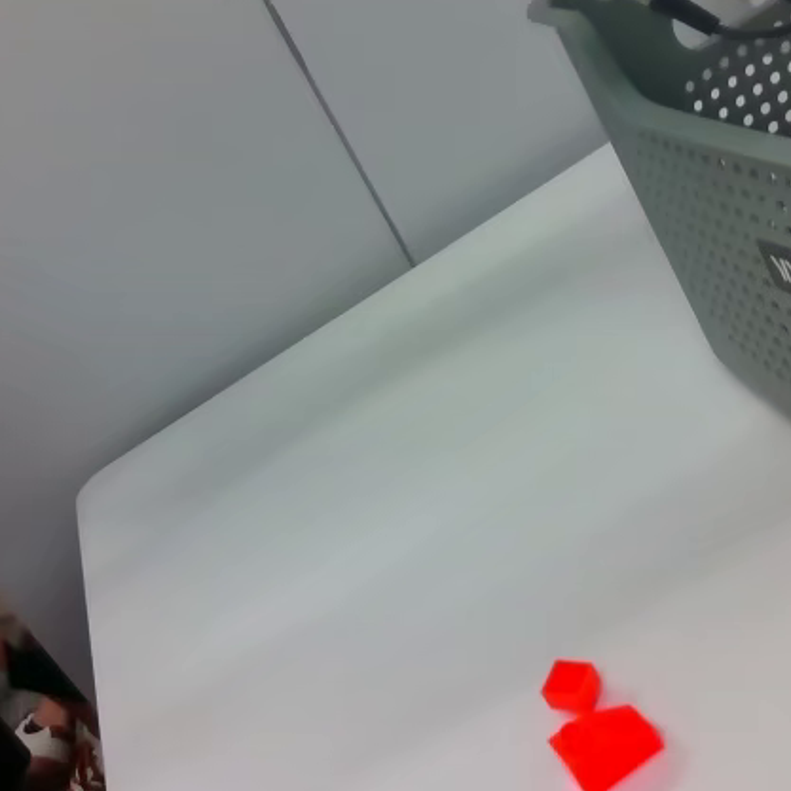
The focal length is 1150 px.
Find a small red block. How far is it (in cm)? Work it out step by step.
Position in the image: (571, 687)
Edges: (545, 683), (600, 689)
Apparent span = √((600 - 545)² + (689 - 683)²) = 55 px
Actual span ≈ 1.9 cm
Distance = focal length × actual span / apparent span = 1150 × 1.9 / 55 = 39.7 cm
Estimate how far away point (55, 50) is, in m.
0.75
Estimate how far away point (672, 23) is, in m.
0.53
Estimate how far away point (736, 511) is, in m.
0.46
